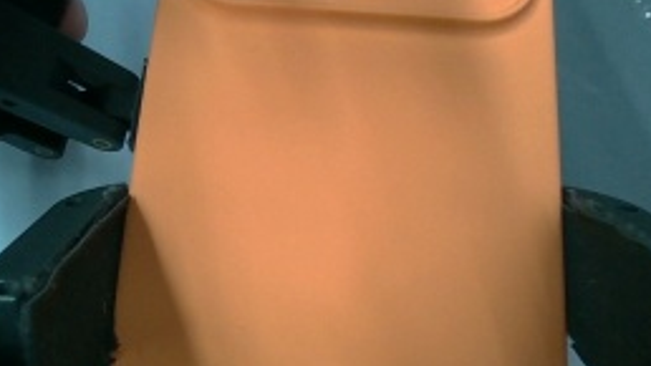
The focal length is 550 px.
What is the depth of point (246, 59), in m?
0.087
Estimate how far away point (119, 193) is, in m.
0.084
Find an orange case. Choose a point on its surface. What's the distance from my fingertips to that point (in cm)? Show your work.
Where the fingertips would meet: pixel (327, 206), depth: about 11.2 cm
Orange case: pixel (341, 291), depth: about 8.0 cm
Ahead = object depth - fingertip depth = 8.0 - 11.2 = -3.2 cm
Right of the fingertips: about 0.0 cm
Down from the fingertips: about 1.1 cm
Straight-line distance = sqrt(ahead^2 + right^2 + down^2) = sqrt((-3.2)^2 + 0.0^2 + 1.1^2) = 3.4 cm
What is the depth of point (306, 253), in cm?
8.1
